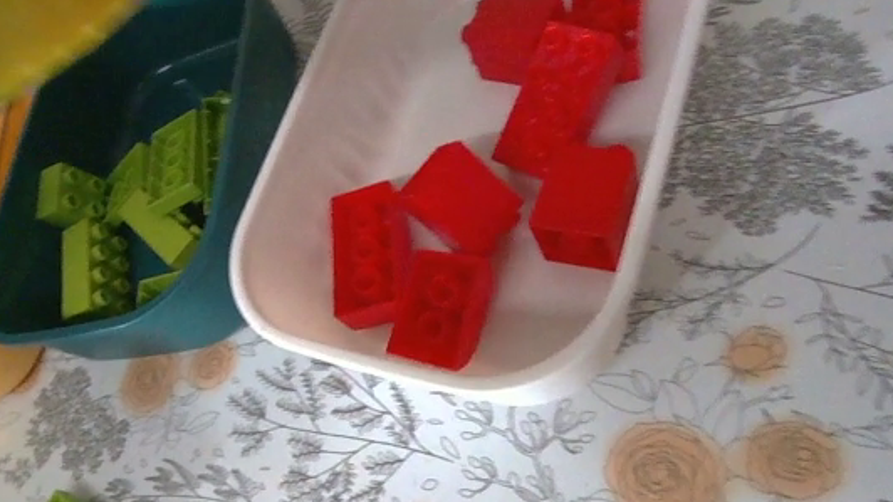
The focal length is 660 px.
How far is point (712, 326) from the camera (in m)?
0.247
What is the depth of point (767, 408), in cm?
22.8
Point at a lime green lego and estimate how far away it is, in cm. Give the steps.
Pixel: (71, 192)
Edge pixels: (71, 165), (71, 224)
Span in pixels = 224 - 165 = 59 px
Actual span: about 3.5 cm
Distance = focal length * actual span / span in pixels = 660 * 3.5 / 59 = 39.2 cm
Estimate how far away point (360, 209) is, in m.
0.308
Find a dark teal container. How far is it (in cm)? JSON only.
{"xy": [208, 32], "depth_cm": 43.2}
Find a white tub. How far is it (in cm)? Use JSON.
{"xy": [391, 89], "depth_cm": 34.7}
